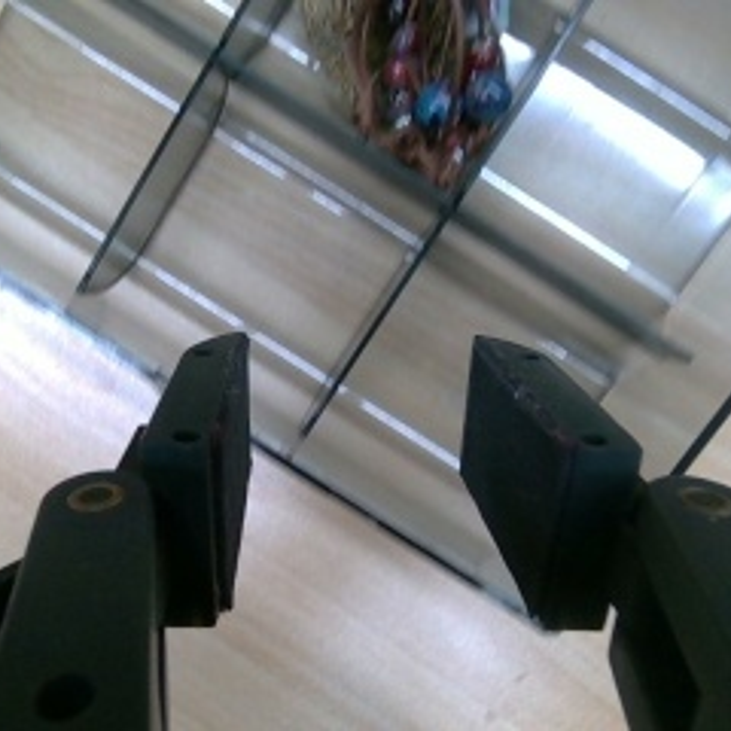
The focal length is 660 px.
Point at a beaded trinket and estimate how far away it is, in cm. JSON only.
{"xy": [421, 71], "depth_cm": 14.2}
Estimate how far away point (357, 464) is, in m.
0.174
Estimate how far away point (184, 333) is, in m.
0.172
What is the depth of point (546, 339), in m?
0.165
